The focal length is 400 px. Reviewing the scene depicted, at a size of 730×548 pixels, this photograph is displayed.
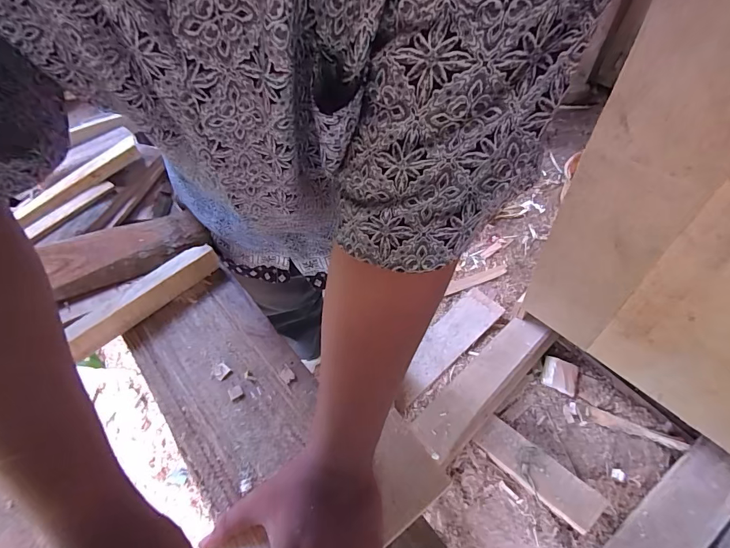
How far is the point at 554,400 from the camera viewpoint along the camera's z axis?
1.127 m

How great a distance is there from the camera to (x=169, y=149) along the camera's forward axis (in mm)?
307

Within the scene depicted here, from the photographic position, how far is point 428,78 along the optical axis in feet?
0.598

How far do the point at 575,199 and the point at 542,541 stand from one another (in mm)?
771

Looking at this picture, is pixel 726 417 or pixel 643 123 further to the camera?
pixel 726 417

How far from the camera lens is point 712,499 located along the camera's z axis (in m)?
0.962

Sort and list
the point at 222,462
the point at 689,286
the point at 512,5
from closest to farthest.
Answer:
1. the point at 512,5
2. the point at 222,462
3. the point at 689,286

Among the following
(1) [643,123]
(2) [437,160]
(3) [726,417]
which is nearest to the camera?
(2) [437,160]

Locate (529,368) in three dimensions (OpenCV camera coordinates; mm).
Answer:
(481, 278, 1171)

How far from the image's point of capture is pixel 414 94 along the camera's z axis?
189 millimetres

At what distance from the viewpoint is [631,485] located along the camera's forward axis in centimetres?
101.6

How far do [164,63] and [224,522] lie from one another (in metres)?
0.355

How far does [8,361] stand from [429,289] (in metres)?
0.255

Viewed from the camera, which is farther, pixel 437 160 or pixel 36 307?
pixel 36 307

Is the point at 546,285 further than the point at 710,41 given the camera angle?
Yes

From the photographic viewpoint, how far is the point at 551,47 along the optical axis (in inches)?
6.74

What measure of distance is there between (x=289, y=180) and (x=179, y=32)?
106 millimetres

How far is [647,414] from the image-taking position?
1096mm

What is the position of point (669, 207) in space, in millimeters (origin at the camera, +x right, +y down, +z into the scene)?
(529, -116, 695)

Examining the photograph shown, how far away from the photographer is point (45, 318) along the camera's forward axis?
0.256m

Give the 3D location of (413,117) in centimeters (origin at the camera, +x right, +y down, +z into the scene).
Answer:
(2.3, -7.6, 19.4)

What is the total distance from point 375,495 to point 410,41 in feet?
1.149

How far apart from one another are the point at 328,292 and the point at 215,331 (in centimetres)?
26.3
